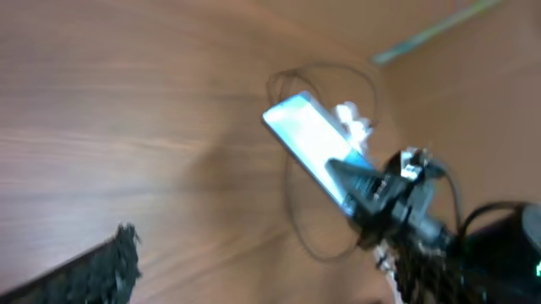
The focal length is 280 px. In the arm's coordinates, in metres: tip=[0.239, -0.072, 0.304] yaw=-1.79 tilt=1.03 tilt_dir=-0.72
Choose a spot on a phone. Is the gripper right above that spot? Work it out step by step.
Phone: pixel (307, 129)
Where the gripper would land: (101, 258)
Gap right in the picture ~ 0.165 m
Gap up in the picture ~ 0.152 m
Picture right, in the arm's axes = (cos(yaw), sin(yaw)) = (cos(-1.79), sin(-1.79)) = (-0.217, -0.976)
Picture up, in the arm's axes = (-sin(yaw), cos(yaw)) = (0.976, -0.217)
Move = gap right * picture right + gap up * picture up = 0.165 * (-0.217, -0.976) + 0.152 * (0.976, -0.217) = (0.113, -0.194) m
New position = tip + move = (0.239, -0.072) + (0.113, -0.194) = (0.352, -0.266) m
Length of the move = sqrt(0.113**2 + (-0.194)**2) = 0.225 m
Lined up (within 0.02 m)? 0.225 >= 0.02, so no
